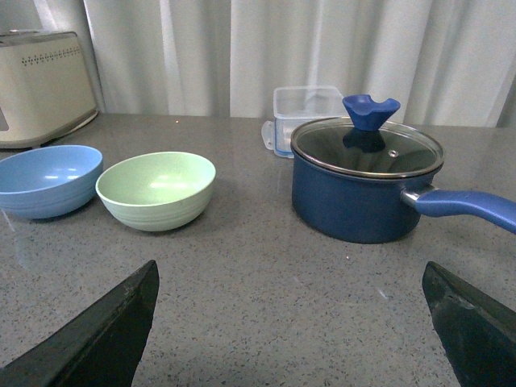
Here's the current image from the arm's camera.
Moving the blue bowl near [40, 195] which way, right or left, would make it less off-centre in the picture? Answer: Right.
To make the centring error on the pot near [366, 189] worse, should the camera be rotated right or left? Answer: Left.
